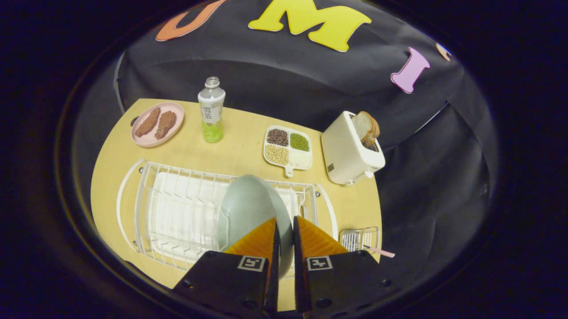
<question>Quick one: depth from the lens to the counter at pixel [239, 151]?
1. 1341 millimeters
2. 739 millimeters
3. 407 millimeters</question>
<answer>3</answer>
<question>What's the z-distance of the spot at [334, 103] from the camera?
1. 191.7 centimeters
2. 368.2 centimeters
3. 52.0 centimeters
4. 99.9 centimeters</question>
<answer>3</answer>
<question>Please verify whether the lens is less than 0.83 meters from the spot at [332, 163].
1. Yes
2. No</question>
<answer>1</answer>
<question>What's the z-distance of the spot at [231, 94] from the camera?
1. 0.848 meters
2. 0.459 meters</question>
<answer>2</answer>
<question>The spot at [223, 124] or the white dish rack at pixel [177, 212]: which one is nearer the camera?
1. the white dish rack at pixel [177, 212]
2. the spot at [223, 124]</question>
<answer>1</answer>
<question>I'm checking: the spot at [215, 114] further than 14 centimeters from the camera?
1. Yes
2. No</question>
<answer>1</answer>
